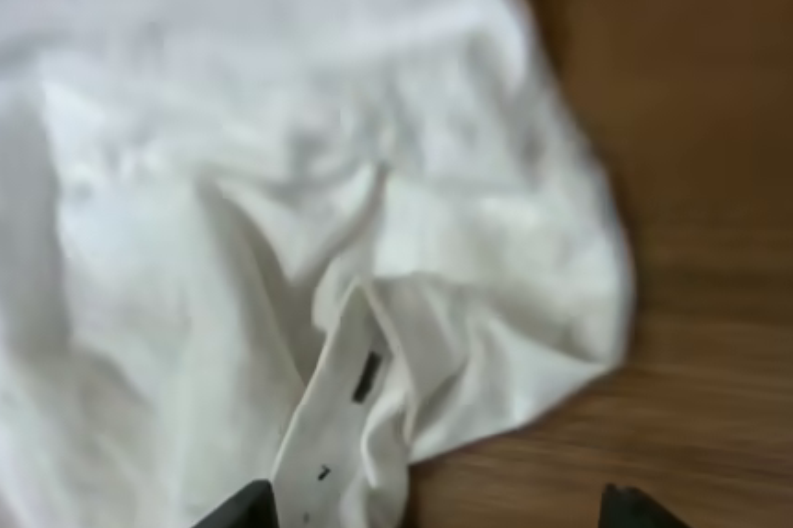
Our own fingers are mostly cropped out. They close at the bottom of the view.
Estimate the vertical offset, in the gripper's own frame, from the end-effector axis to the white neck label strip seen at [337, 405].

down: 3.5 centimetres

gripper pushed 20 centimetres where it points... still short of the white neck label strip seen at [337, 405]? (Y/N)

N

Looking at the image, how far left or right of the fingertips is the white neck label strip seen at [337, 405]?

left: 3.5 centimetres

